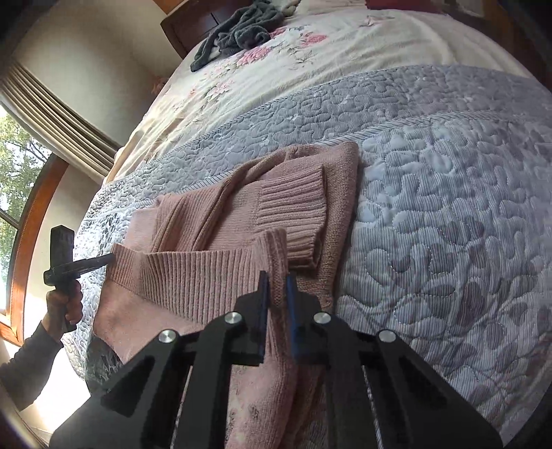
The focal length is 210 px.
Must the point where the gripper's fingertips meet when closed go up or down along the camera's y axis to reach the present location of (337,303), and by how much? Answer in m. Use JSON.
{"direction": "down", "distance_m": 0.022}

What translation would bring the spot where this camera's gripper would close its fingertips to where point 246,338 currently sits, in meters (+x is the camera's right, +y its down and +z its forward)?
(-0.014, 0.010, -0.051)

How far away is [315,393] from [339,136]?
267mm

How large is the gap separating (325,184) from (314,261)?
0.073 metres

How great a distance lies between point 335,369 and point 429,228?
5.19 inches

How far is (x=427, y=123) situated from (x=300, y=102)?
21.4cm

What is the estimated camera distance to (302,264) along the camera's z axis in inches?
6.35

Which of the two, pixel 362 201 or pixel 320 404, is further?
pixel 362 201

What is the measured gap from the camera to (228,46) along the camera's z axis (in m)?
0.716

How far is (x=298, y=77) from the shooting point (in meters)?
0.365

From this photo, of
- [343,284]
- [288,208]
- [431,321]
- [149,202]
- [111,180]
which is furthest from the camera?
[111,180]

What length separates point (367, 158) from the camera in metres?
0.195

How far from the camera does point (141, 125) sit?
0.821m

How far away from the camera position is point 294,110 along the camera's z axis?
307 millimetres

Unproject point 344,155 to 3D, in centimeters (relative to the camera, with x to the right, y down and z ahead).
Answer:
(6.6, -7.0, 19.4)

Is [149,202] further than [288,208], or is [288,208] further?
[149,202]

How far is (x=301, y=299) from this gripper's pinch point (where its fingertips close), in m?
0.027

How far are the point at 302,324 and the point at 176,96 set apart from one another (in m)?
1.086

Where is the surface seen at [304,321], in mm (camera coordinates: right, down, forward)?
(12, 42, 87)

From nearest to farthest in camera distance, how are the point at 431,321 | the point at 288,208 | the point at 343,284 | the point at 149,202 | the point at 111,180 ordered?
1. the point at 431,321
2. the point at 343,284
3. the point at 288,208
4. the point at 149,202
5. the point at 111,180

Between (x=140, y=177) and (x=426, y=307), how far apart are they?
71.8 centimetres

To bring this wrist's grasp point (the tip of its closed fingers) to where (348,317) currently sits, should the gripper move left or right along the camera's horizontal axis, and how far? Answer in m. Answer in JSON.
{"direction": "right", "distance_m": 0.051}

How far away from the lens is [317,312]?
0.094 meters

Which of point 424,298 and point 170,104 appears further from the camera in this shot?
point 170,104

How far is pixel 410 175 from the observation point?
15.9 centimetres

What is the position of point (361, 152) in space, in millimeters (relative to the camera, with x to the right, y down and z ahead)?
(90, -78, 202)

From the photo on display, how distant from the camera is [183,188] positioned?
41.2cm
